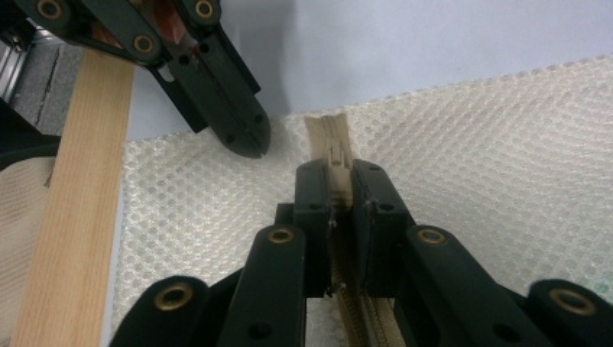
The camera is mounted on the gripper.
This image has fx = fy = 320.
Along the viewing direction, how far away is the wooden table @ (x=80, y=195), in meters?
0.148 m
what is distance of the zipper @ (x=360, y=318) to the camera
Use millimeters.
85 mm
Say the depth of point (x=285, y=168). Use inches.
4.4 in
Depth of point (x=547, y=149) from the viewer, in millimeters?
115 mm
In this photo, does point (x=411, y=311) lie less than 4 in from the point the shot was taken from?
Yes
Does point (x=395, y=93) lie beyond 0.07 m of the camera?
Yes
